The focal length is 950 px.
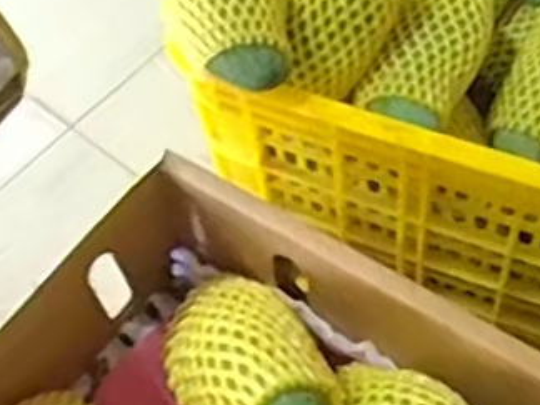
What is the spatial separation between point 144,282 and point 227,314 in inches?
3.67

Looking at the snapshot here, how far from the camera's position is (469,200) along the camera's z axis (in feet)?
2.085

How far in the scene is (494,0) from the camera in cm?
67.2

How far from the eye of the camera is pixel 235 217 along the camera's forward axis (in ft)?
1.609

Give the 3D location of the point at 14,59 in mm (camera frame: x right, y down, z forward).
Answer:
(-109, -62, 422)

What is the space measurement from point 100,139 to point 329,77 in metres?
0.388

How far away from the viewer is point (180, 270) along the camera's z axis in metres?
0.549

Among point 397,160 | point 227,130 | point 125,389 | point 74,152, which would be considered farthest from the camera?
point 74,152

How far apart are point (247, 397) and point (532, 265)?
12.10 inches

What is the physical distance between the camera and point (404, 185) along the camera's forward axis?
64.9 centimetres

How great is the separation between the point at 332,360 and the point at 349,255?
6.9 cm

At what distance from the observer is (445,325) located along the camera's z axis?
442 mm

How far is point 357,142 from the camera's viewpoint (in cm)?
62.2

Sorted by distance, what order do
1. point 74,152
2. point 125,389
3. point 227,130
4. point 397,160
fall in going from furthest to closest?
1. point 74,152
2. point 227,130
3. point 397,160
4. point 125,389

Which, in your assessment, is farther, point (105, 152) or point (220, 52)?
point (105, 152)

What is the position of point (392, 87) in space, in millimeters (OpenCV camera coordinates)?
(82, -77, 629)

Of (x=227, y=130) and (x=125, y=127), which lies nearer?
(x=227, y=130)

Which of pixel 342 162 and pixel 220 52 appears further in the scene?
pixel 342 162

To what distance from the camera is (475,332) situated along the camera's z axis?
0.436 meters

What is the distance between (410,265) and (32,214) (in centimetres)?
40.1

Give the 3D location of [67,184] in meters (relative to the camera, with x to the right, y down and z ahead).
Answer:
(-0.195, -0.018, 0.956)

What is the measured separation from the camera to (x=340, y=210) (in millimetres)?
723

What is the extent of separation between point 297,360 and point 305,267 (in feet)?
0.197
